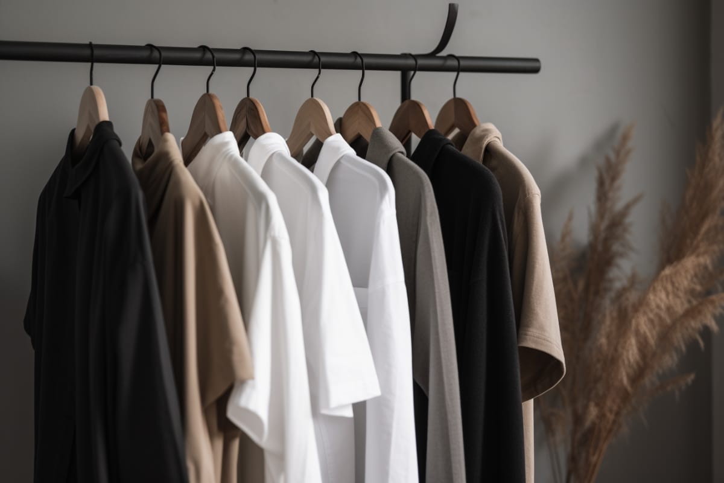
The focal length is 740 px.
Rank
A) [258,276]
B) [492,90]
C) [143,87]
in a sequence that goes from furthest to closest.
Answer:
1. [492,90]
2. [143,87]
3. [258,276]

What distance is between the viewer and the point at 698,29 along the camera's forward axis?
245 cm

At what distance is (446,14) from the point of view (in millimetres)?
2135

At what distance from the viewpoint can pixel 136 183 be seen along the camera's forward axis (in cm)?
104

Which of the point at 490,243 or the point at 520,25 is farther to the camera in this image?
the point at 520,25

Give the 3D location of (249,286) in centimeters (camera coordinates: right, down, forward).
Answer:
(-17, 7, 113)

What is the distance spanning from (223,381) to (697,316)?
166 cm

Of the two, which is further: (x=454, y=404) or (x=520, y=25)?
(x=520, y=25)

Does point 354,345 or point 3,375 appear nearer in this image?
point 354,345

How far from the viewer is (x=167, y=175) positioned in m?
1.13

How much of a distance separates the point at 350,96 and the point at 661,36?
110 cm

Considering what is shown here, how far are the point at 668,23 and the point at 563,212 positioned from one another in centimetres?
72

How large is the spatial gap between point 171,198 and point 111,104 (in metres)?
0.83

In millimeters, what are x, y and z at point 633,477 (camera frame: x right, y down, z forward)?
(910, 789, 2475)

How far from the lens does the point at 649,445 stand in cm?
249

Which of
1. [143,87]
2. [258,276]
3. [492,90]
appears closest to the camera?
[258,276]

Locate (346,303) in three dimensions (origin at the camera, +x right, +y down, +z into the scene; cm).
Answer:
(-2, 9, 112)

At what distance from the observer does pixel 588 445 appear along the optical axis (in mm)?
2223

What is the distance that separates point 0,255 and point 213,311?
0.94m

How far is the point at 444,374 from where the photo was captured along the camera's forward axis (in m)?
1.16

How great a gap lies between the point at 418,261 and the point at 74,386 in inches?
23.5

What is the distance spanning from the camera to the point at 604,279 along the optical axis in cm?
230

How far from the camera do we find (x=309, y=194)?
1153 mm
